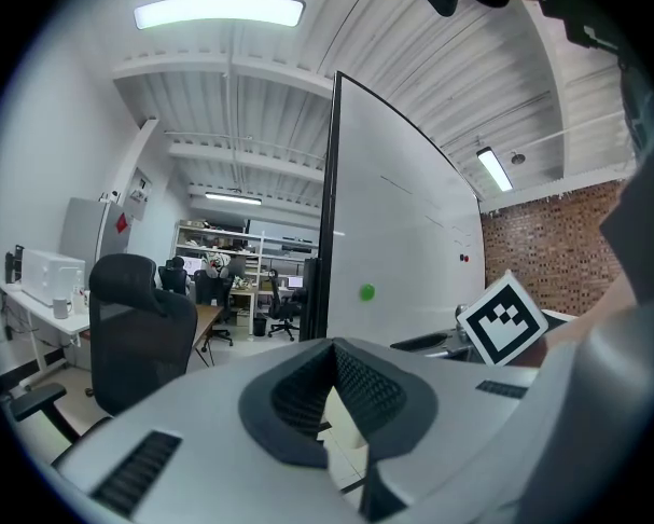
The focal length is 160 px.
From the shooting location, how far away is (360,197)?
0.32 metres

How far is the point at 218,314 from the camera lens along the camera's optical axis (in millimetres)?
1222

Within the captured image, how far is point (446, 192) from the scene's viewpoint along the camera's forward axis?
553 mm

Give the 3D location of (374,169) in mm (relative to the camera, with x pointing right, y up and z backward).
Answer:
(111, 218, -342)

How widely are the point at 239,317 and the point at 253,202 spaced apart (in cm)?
239.8

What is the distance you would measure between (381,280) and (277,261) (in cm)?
422.5

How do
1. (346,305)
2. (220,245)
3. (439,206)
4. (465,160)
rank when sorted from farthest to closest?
(220,245) > (465,160) > (439,206) > (346,305)

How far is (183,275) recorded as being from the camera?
2217mm

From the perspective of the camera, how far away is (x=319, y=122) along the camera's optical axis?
1.72 metres

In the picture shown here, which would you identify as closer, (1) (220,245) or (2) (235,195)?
(2) (235,195)

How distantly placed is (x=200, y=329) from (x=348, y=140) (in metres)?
1.19

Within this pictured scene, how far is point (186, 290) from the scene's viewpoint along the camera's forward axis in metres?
2.36

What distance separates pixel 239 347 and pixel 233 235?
261.3 cm

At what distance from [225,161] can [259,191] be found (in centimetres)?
149.3

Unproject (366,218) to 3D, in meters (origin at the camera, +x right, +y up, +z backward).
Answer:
(0.081, 0.089, -0.319)

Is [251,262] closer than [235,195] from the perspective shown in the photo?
No

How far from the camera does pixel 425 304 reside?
406 mm

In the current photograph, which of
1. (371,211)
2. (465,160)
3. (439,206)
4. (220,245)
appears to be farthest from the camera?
(220,245)

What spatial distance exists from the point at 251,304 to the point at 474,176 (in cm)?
480.5

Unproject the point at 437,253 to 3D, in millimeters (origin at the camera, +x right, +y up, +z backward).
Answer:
(356, 24, -459)

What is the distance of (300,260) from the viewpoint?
4.30 meters

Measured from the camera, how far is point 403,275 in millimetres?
364

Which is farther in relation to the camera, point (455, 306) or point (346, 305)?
point (455, 306)
